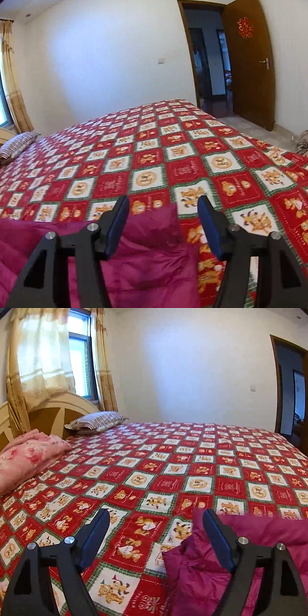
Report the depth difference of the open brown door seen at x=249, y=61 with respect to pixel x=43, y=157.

32 in

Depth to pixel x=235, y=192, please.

10 in

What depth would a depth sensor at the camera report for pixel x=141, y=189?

13 in

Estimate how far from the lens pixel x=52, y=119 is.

76 in

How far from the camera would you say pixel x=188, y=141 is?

19 in

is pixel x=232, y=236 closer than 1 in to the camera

nope

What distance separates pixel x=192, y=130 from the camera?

21 in

